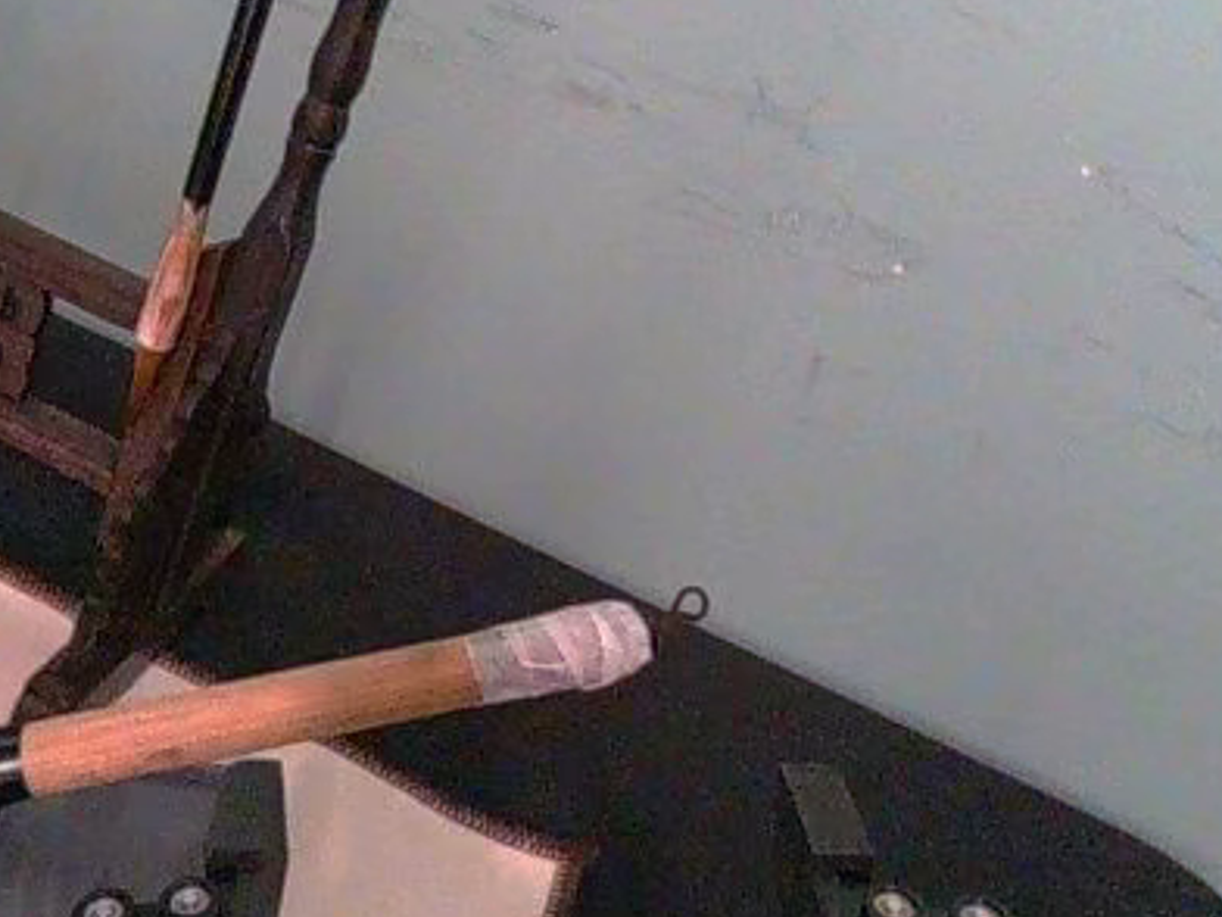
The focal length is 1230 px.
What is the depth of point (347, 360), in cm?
48.3
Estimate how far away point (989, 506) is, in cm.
43.3
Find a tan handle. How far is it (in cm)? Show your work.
Pixel: (590, 644)
Edge pixels: (23, 758), (647, 635)
Size in the image = sqrt((647 - 23)^2 + (758 - 635)^2) = 636 px
Actual size: about 11.5 cm
Depth = focal length * actual size / size in the image = 1230 * 11.5 / 636 = 22.2 cm
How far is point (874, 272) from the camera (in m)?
0.415
